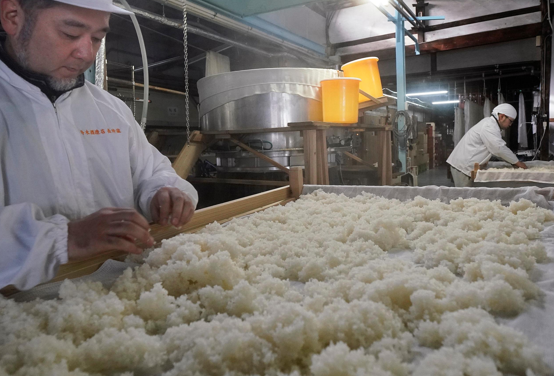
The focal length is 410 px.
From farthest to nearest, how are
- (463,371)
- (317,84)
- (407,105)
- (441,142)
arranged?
(441,142) > (407,105) > (317,84) > (463,371)

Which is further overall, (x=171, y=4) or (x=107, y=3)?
(x=171, y=4)

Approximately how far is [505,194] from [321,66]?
688cm

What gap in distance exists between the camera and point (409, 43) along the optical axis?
8793 mm

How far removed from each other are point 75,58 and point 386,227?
1162mm

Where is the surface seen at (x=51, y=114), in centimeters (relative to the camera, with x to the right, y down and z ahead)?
(-75, -25, 130)

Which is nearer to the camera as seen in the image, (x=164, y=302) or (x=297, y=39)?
(x=164, y=302)

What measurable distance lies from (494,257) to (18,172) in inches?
54.0

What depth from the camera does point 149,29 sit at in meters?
4.51

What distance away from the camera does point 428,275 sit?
106 cm

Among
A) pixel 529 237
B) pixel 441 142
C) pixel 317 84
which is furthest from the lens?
pixel 441 142

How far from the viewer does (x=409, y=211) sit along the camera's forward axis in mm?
1772

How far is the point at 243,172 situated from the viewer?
14.0 ft

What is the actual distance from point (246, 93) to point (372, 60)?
4.73 ft

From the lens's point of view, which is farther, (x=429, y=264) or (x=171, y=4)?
(x=171, y=4)

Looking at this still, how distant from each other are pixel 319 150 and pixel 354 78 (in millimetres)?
693

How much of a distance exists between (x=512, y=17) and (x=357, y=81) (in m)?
6.19

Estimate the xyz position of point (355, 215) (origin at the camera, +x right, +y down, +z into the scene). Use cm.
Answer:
(30, 10, 166)

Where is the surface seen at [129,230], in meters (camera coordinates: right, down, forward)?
(-0.36, 0.10, 0.97)

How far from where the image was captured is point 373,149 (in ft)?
19.3

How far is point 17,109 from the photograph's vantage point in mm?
1221

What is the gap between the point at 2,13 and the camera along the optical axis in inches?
48.7

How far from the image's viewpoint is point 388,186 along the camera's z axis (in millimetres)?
2172
